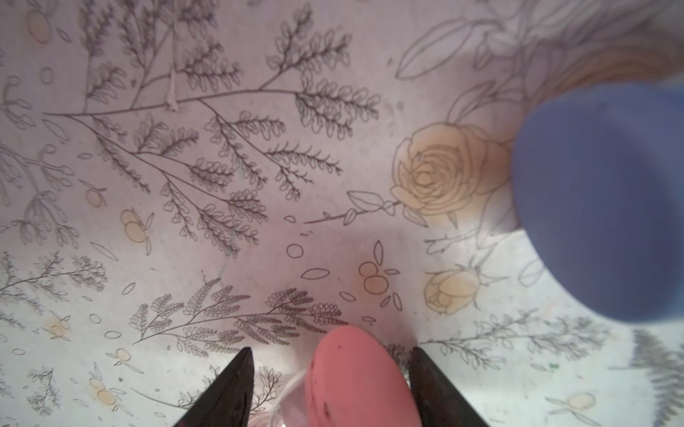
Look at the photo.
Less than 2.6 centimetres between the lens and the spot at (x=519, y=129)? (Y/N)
N
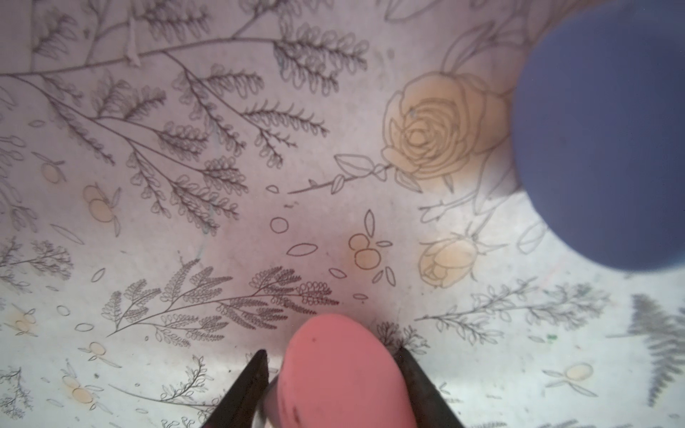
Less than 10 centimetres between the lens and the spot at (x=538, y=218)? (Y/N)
Y
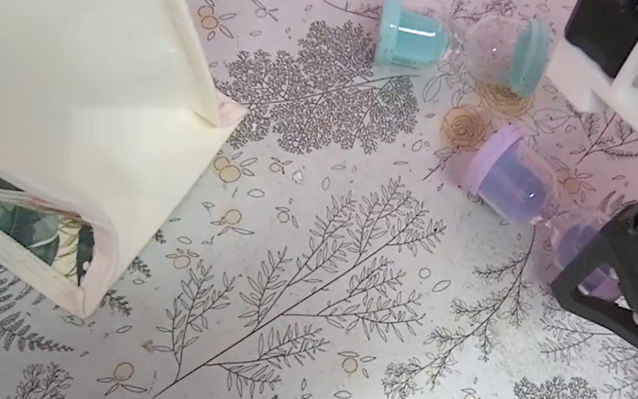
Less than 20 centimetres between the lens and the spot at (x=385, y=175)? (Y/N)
N
